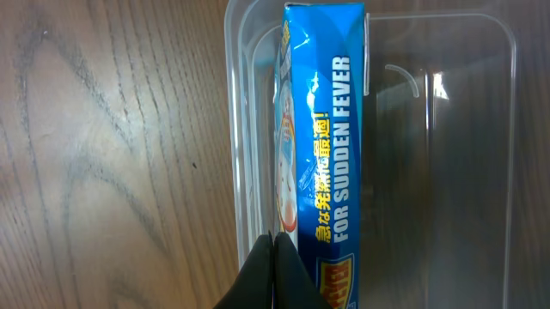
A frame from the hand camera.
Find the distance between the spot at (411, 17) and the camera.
Approximately 7.4 inches.
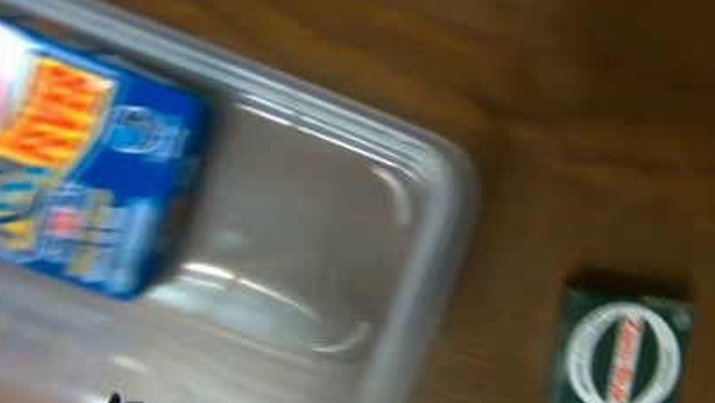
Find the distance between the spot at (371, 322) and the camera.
Approximately 11.8 inches.
